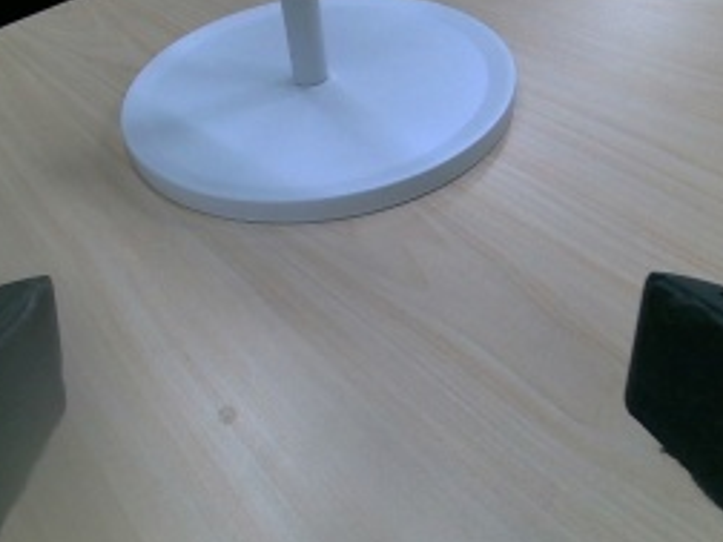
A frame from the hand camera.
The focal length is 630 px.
- I want to know how far pixel 213,374 is from pixel 236,253.
A) 31 mm B) 60 mm C) 16 mm
- B)
- Seen from the camera, which is farther off, pixel 213,374 or pixel 236,253?
A) pixel 236,253 B) pixel 213,374
- A)
- What's the camera depth reading for pixel 529,494?
A) 271 mm B) 183 mm
- B)
- pixel 144,141 or pixel 586,299 nearer to camera
A) pixel 144,141 B) pixel 586,299
- B)
- What is the depth value of pixel 715,133?
A) 294 mm B) 167 mm
- A)
- is pixel 170,179 closer than 200 mm to the camera
A) No B) Yes
- A)
